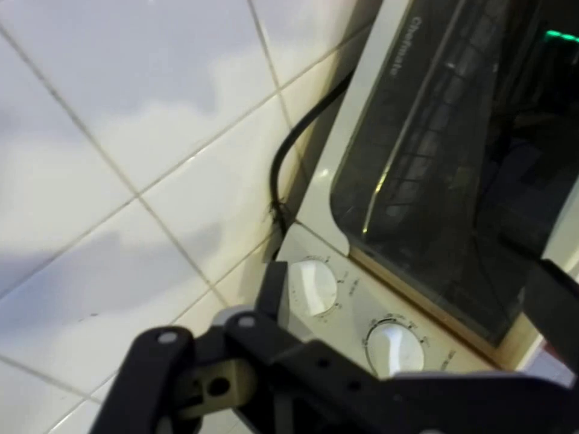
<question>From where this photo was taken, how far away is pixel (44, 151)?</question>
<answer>In camera coordinates, pixel (44, 151) has a depth of 0.213 m.</answer>
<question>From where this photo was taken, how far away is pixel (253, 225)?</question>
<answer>The distance from the camera to pixel (253, 225) is 0.338 m.</answer>
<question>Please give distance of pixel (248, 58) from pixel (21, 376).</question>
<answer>The direct distance between pixel (248, 58) and pixel (21, 376) works out to 0.228 m.</answer>
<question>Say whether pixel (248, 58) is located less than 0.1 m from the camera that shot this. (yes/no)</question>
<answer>no</answer>
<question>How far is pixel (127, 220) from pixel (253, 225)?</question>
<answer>Measured point to point, pixel (127, 220) and pixel (253, 225) are 0.100 m apart.</answer>
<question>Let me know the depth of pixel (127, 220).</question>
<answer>Pixel (127, 220) lies at roughly 0.262 m from the camera.</answer>
